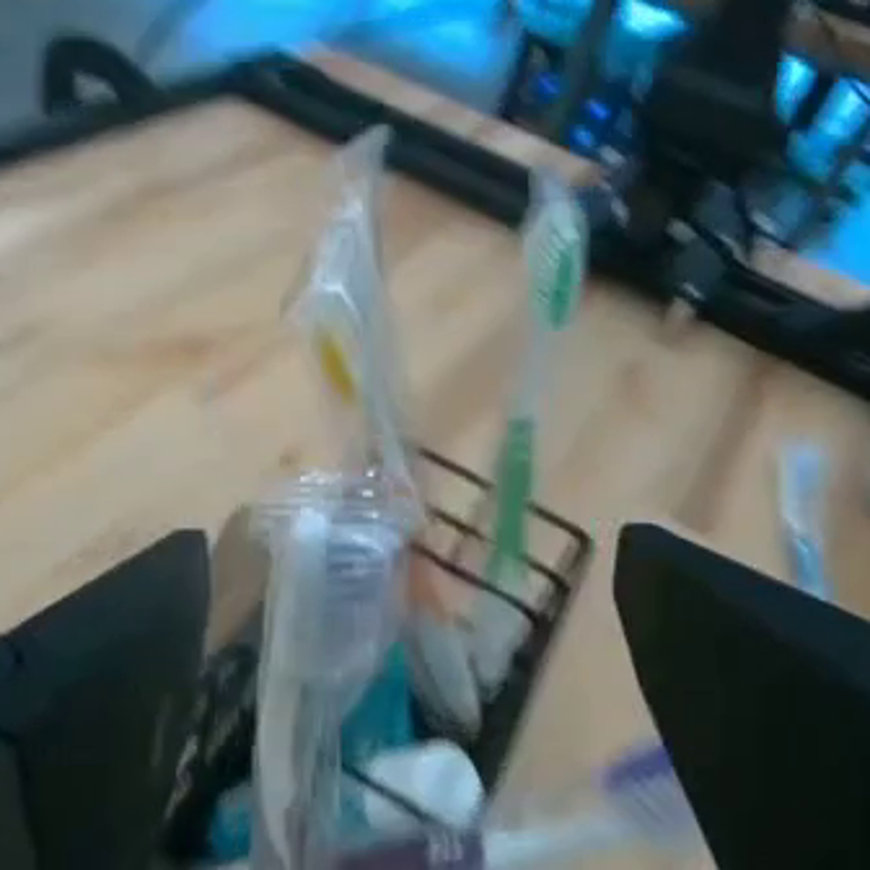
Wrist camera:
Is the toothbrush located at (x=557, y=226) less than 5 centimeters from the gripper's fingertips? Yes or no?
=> no
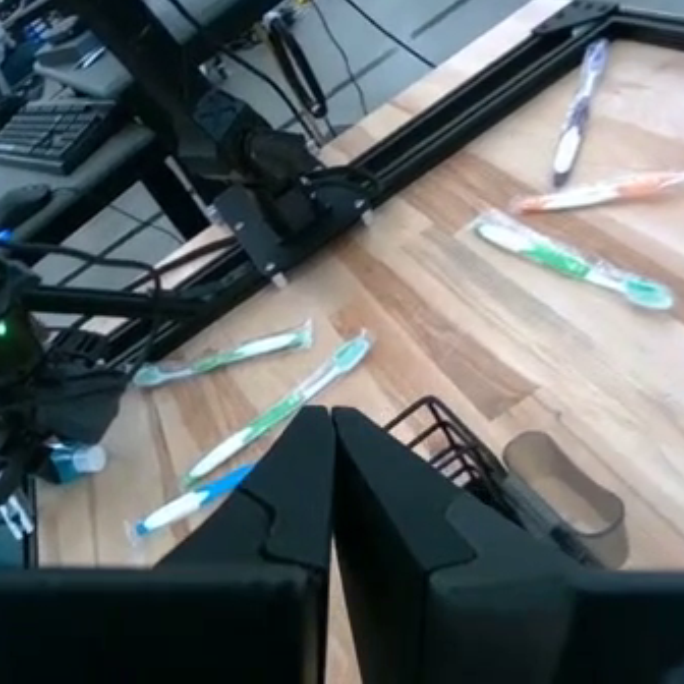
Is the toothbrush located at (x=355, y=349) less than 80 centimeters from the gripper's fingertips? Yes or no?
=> yes
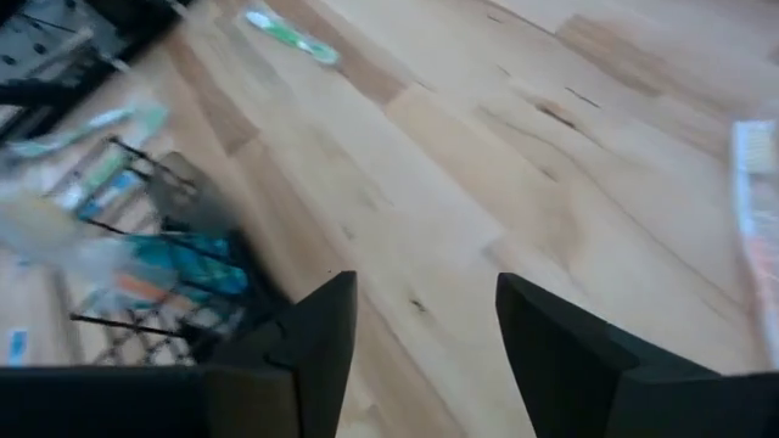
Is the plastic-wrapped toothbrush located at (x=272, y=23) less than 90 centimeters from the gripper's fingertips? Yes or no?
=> yes
